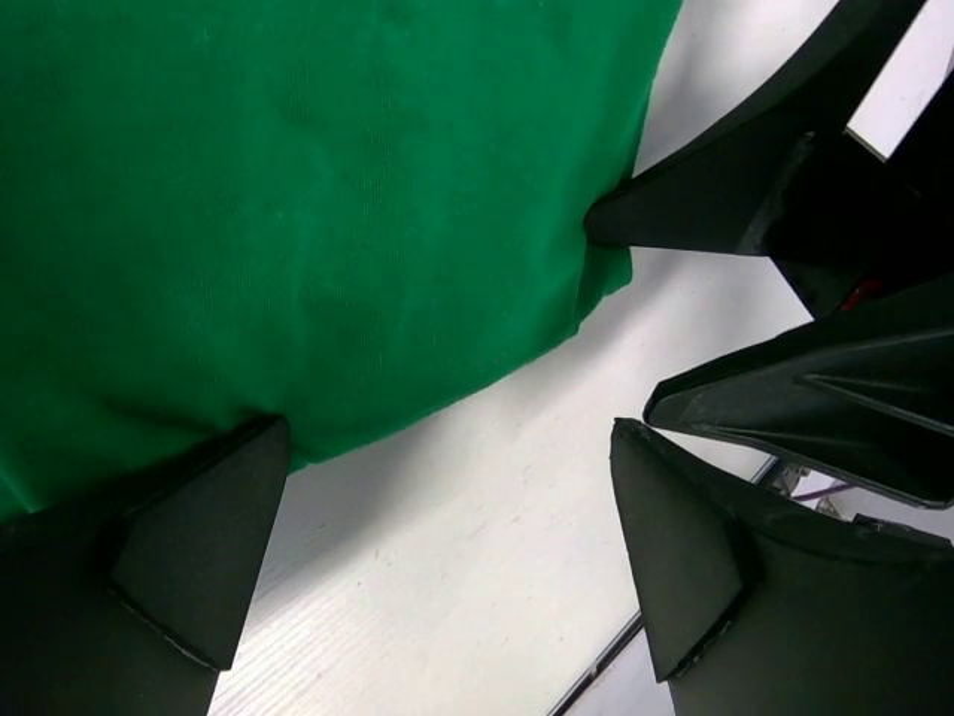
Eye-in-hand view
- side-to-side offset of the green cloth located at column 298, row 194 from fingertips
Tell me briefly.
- 31 mm left, more or less.
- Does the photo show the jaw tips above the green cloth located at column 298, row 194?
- No.
